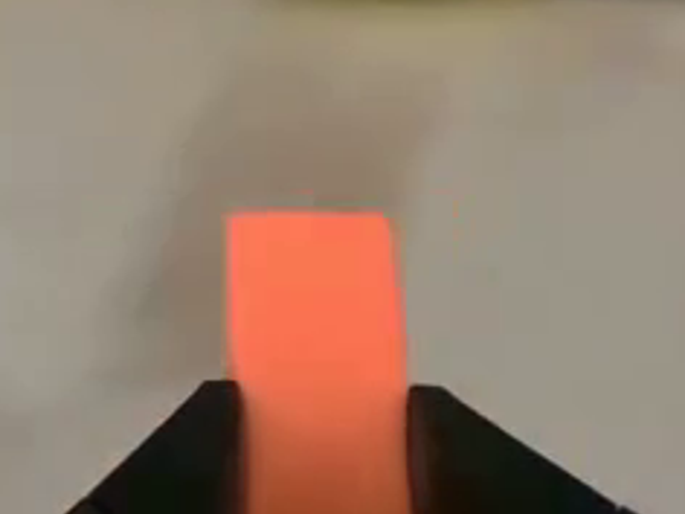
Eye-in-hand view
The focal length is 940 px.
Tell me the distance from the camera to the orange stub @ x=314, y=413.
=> roughly 9.9 centimeters
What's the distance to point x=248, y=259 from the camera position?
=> roughly 10.8 centimeters
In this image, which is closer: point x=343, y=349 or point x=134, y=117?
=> point x=343, y=349
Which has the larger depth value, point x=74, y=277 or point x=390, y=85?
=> point x=390, y=85
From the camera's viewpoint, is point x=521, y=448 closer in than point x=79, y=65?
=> yep
